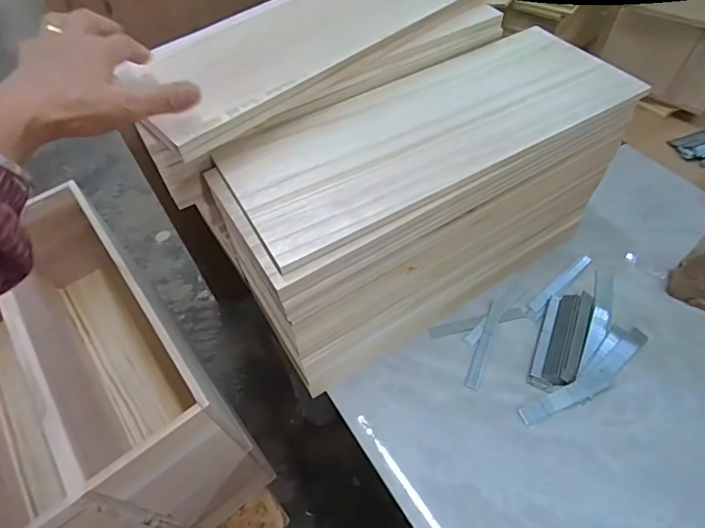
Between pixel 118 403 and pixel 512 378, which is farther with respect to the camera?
pixel 118 403

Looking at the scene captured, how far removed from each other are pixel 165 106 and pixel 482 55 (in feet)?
1.10

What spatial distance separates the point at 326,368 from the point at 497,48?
1.296 ft

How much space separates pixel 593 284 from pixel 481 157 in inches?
10.65

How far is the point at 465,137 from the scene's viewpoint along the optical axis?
0.40 meters

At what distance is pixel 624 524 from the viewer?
396 mm

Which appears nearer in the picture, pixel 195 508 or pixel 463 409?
pixel 463 409

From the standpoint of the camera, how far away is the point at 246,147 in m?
0.42

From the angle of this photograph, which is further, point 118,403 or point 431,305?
point 118,403

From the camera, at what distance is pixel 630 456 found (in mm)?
424

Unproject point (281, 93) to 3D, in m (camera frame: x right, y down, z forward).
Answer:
(-0.062, -0.150, 0.388)

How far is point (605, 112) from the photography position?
417mm

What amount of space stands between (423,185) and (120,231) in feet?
4.92

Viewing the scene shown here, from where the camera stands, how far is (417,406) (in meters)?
0.47

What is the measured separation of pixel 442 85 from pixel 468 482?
0.40m

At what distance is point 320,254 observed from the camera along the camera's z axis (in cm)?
34.1

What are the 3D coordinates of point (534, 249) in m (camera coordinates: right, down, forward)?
(0.224, -0.018, 0.545)

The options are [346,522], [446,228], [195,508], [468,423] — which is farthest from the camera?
[346,522]

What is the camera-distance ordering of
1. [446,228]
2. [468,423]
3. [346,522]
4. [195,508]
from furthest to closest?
[346,522]
[195,508]
[468,423]
[446,228]

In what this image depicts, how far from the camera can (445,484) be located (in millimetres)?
426

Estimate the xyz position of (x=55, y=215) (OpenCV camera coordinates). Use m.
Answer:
(-0.402, -0.066, 0.596)

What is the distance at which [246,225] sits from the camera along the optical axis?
0.36 metres

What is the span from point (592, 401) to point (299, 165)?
1.259ft
